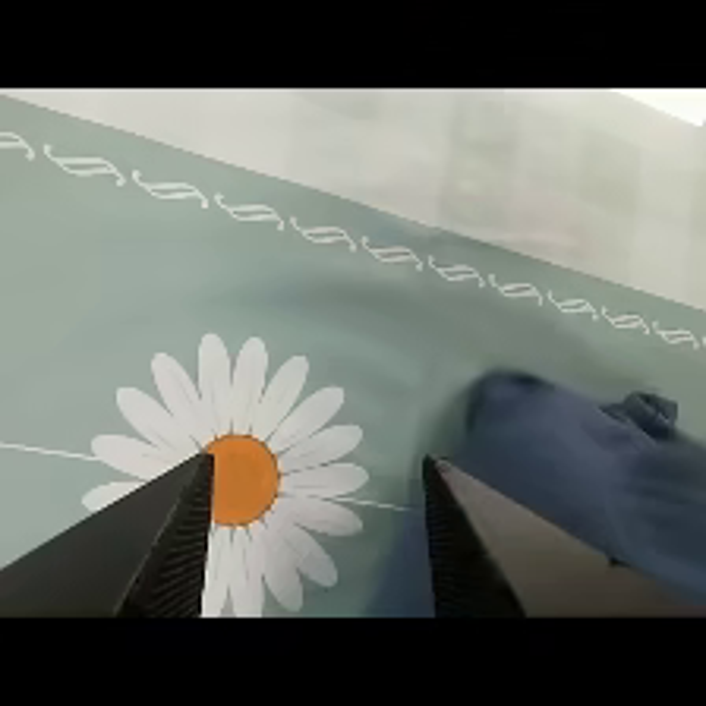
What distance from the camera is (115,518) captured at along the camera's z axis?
89 mm

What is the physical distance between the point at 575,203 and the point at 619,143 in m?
0.048

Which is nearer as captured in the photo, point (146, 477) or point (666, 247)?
point (146, 477)

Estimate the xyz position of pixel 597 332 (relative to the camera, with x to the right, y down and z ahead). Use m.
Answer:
(0.141, -0.017, 0.398)

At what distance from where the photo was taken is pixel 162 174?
1.044 feet

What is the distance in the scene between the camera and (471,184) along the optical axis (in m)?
0.375

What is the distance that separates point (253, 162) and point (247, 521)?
6.15 inches

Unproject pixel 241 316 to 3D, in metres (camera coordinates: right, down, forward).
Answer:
(-0.038, -0.021, 0.325)

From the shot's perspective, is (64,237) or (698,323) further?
(698,323)

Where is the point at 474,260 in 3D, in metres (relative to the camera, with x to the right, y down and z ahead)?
(0.072, -0.052, 0.373)

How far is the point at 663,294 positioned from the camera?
0.417m

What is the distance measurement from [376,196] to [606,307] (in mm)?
142

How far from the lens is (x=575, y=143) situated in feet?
1.318

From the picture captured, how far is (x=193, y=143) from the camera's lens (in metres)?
0.325

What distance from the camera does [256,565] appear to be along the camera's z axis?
0.318 meters

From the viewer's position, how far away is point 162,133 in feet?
1.049

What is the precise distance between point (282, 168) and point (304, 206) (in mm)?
19

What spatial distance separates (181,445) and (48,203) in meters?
0.110

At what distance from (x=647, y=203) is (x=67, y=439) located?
0.326 metres

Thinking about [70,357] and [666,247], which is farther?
[666,247]

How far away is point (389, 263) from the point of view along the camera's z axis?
1.163 ft
